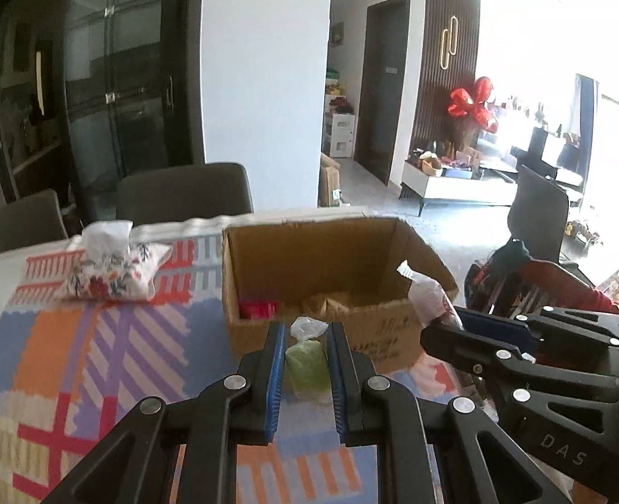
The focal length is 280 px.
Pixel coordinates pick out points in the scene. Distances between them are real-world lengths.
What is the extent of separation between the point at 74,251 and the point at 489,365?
2.433 ft

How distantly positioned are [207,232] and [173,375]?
0.351m

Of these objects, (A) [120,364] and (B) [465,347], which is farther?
(A) [120,364]

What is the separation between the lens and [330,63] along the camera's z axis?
3.715m

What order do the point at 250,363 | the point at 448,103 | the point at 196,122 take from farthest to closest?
the point at 448,103
the point at 196,122
the point at 250,363

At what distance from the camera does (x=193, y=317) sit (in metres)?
0.398

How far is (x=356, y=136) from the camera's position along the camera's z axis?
3.448 meters

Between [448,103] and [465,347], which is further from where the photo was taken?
[448,103]

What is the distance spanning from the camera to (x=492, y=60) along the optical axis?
74.02 inches

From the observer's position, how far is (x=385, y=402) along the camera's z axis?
69 mm

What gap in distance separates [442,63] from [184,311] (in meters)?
2.635

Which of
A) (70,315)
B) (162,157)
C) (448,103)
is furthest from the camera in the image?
(448,103)

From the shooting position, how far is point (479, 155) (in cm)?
224.3

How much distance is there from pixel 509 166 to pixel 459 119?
1.195 m

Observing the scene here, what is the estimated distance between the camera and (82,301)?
39.0 centimetres

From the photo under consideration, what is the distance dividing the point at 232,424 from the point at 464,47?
295.6cm

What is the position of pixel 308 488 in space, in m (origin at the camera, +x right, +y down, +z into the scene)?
(0.000, 0.244, 0.215)

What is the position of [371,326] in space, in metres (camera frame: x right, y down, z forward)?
(0.058, 0.069, 0.251)

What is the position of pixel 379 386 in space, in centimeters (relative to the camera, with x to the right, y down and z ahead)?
(2.1, 4.0, 7.6)

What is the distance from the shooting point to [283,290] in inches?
15.69

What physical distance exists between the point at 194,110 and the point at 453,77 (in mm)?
2246

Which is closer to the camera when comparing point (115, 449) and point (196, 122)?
point (115, 449)

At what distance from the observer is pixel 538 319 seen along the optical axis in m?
0.116
